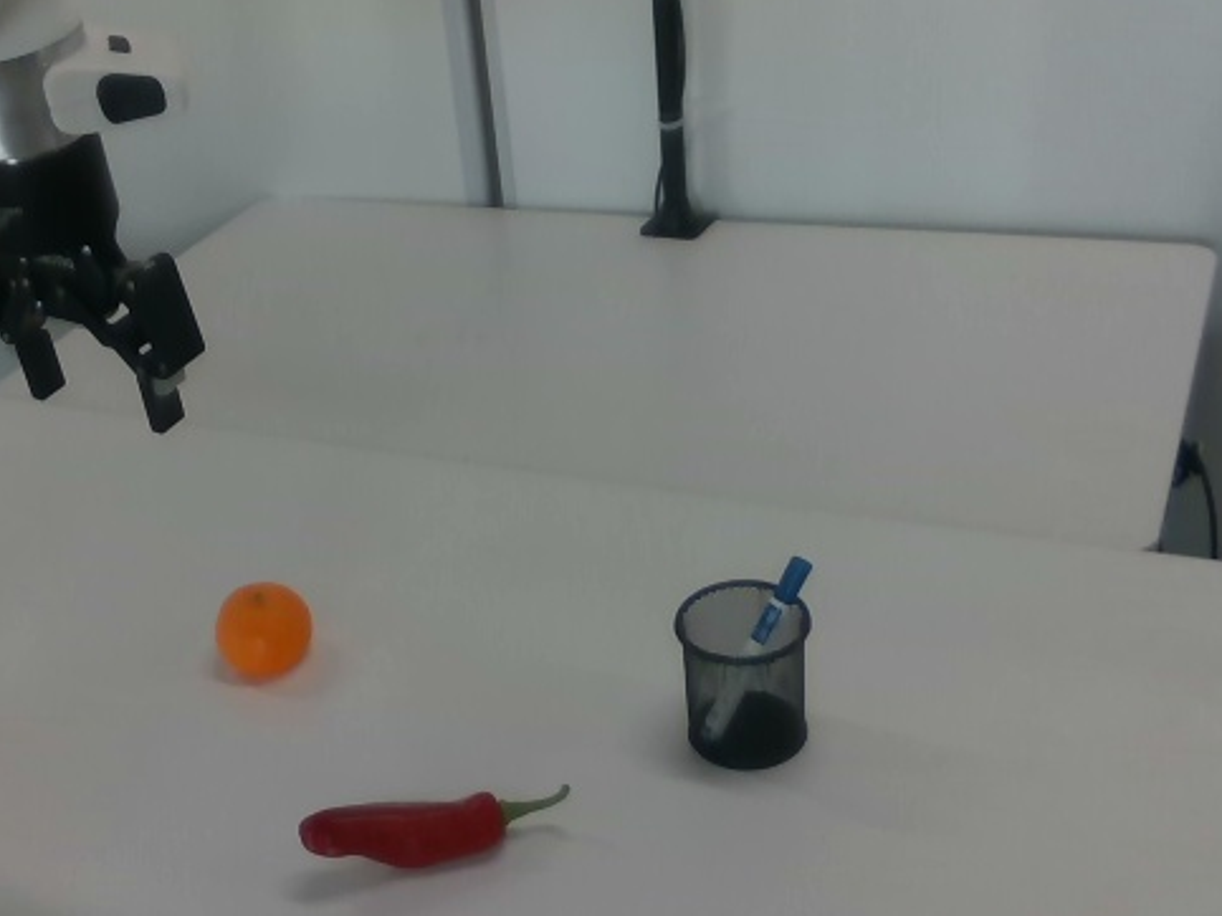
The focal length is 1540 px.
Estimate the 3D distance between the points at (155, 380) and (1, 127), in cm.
15.8
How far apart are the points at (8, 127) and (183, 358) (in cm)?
14.7
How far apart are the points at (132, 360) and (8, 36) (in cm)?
17.9
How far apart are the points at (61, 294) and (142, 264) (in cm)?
5.2
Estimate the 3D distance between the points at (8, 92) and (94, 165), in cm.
6.6
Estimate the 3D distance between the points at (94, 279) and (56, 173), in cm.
6.2
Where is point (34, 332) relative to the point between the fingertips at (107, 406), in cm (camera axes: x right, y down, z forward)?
-4.2, -4.2, -0.2
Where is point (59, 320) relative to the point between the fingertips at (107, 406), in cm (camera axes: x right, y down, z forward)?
-1.6, -4.3, -4.3
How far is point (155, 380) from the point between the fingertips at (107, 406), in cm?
6.3
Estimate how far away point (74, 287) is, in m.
0.81
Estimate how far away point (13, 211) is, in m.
0.77
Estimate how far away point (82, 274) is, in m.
0.81
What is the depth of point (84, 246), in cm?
78.9
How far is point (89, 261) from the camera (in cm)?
79.6
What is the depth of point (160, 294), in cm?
79.6
